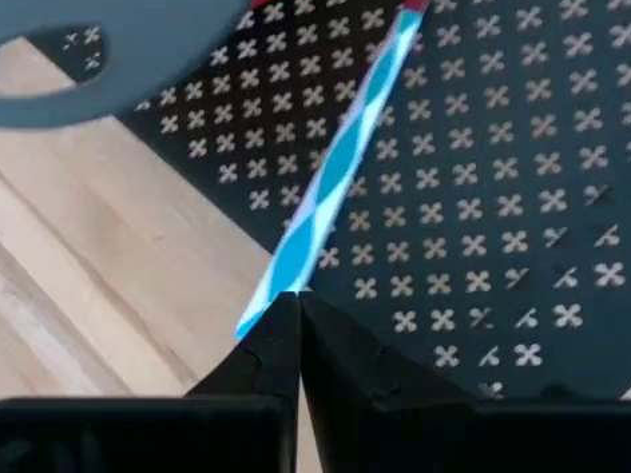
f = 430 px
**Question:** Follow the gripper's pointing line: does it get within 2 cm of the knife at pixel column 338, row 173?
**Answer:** no

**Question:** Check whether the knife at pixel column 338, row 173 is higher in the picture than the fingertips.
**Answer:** yes

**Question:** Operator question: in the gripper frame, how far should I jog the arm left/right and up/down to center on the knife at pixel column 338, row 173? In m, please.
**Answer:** right by 0.019 m, up by 0.024 m

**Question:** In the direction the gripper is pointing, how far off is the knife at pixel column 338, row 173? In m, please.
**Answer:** 0.049 m

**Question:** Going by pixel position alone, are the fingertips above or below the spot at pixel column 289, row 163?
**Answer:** below

